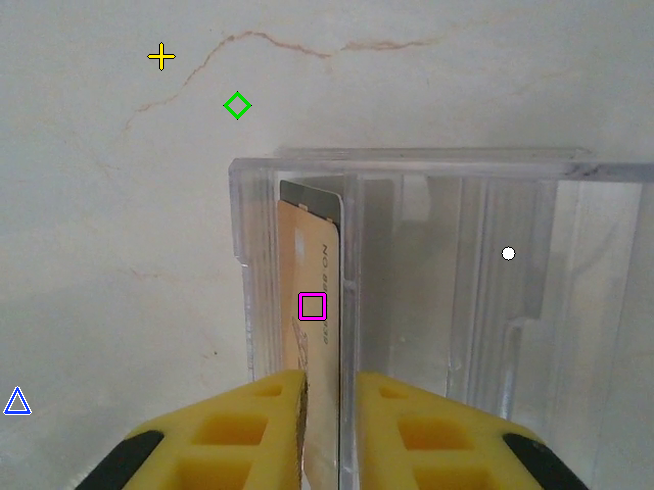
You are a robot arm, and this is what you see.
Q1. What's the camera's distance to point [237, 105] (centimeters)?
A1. 14.3 cm.

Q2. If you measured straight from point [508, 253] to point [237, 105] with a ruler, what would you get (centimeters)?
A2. 10.2 cm.

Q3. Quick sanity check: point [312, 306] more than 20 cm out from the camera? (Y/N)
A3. N.

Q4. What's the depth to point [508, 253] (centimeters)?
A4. 11.4 cm.

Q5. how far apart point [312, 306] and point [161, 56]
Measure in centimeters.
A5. 11.4 cm.

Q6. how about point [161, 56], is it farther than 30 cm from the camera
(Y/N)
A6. N.

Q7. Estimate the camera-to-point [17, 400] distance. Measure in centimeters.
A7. 26.4 cm.

